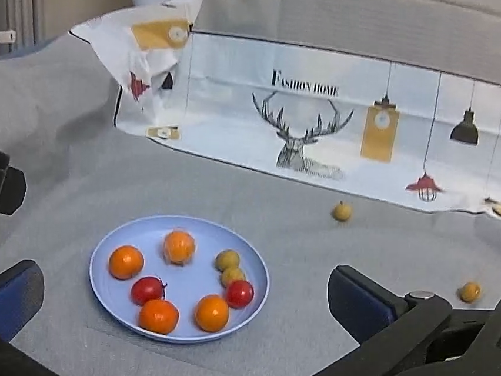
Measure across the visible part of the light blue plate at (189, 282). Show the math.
Physical span ≈ 19.5 cm
Opposite edges: (91, 257), (264, 301)
Apparent span = sqrt((264 - 91)^2 + (301 - 257)^2) = 179 px
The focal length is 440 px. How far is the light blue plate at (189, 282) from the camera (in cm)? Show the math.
Depth = focal length * physical span / apparent span = 440 * 19.5 / 179 = 47.9 cm
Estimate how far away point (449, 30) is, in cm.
65.7
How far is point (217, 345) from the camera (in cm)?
40.8
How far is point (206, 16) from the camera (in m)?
0.807
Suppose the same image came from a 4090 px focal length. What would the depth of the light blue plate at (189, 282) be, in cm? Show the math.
Depth = focal length * physical span / apparent span = 4090 * 19.5 / 179 = 445.6 cm
